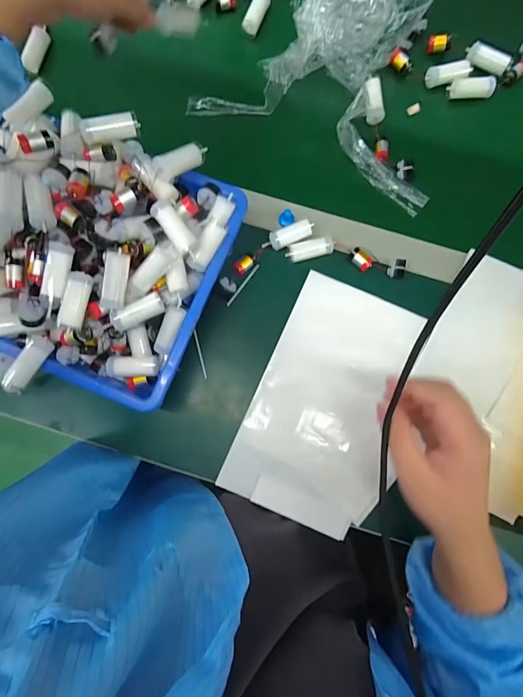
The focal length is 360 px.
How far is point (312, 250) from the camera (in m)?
0.407
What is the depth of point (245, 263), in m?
0.409
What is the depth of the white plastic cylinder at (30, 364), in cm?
33.5
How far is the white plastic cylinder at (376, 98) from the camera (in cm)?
44.5
